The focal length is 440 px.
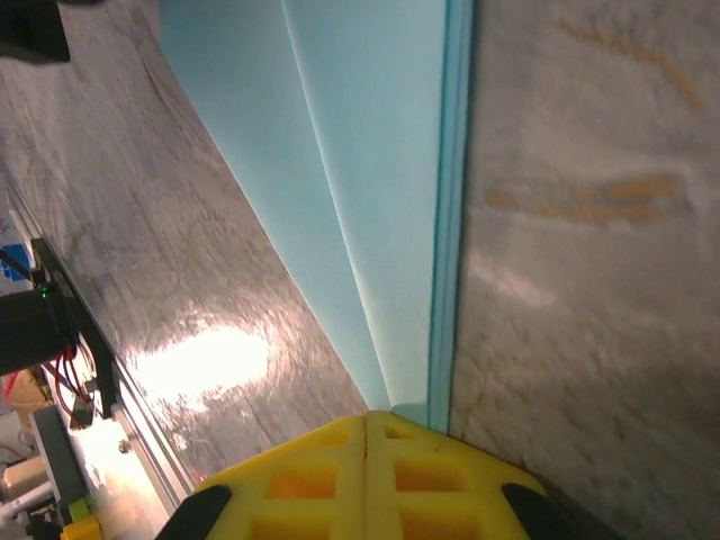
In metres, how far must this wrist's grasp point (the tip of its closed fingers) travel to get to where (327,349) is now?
0.02

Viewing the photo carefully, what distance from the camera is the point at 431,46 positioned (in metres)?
0.06

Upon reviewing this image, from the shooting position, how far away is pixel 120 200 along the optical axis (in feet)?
0.65

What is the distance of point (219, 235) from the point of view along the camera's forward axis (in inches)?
5.16

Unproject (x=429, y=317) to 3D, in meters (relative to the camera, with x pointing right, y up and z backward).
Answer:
(0.011, -0.008, -0.074)

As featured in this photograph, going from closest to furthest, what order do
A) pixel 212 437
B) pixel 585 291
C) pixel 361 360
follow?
pixel 585 291, pixel 361 360, pixel 212 437

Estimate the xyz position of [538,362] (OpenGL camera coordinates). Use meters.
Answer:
(0.026, -0.013, -0.063)

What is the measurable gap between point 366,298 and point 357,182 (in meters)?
0.02

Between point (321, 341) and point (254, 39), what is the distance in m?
0.07

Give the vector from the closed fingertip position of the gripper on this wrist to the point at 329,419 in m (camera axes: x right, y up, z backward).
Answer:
(-0.009, -0.002, -0.016)

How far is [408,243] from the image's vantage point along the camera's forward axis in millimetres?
74

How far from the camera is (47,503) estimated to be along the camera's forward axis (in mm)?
682

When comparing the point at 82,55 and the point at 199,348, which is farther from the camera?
the point at 82,55

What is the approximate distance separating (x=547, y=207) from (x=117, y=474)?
18.02 inches

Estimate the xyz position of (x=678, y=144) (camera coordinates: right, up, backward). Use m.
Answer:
(0.033, 0.013, -0.046)

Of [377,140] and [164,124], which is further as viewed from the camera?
[164,124]

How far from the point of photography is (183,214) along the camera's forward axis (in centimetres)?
14.8

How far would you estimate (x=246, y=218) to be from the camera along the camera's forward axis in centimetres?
11.7

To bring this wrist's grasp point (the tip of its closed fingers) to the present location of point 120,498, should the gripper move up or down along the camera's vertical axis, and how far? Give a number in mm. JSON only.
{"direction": "down", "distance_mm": 183}

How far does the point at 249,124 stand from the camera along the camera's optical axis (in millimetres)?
103

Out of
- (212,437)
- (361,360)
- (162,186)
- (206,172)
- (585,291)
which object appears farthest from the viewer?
(212,437)

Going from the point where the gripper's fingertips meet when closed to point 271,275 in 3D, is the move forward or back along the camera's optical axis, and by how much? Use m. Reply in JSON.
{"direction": "forward", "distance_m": 0.020}

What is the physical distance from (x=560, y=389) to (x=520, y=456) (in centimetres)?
1.5

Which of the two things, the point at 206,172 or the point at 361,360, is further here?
the point at 206,172

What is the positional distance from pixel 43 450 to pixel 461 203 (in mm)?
815

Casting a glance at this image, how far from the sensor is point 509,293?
64 mm

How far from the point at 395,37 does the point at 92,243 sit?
258mm
